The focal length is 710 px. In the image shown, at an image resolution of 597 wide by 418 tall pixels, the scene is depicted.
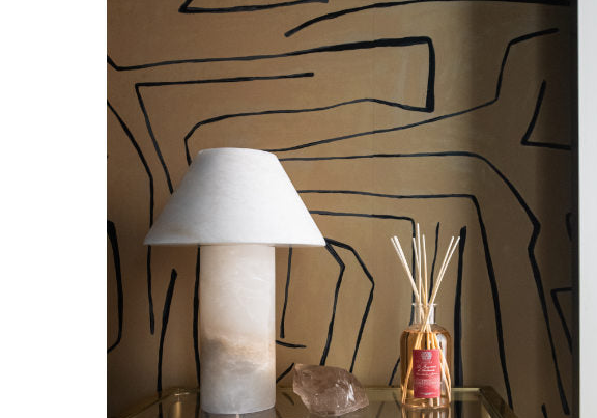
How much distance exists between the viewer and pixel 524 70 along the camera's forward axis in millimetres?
1185

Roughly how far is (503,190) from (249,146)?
444 millimetres

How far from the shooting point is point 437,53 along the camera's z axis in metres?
1.22

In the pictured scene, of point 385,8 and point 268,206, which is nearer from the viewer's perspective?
point 268,206

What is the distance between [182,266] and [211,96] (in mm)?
293

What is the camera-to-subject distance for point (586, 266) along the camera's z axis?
3.47 feet

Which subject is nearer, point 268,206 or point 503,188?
point 268,206

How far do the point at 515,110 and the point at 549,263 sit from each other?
265 mm

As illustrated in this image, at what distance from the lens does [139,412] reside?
3.45 ft

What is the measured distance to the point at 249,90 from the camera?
49.7 inches

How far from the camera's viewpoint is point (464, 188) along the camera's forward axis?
3.91 ft

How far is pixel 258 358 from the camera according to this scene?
3.26ft

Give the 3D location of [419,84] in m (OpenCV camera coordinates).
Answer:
(0.21, -0.21, 1.22)

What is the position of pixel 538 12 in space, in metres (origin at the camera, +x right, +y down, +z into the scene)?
(0.40, -0.33, 1.19)

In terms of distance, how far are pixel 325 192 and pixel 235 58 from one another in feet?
0.90

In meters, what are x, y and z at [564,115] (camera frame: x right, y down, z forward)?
(0.44, -0.16, 1.17)

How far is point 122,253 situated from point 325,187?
364 mm

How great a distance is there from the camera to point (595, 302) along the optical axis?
41.2 inches

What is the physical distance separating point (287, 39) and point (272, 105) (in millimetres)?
113

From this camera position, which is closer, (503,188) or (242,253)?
(242,253)

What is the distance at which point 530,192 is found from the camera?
116cm
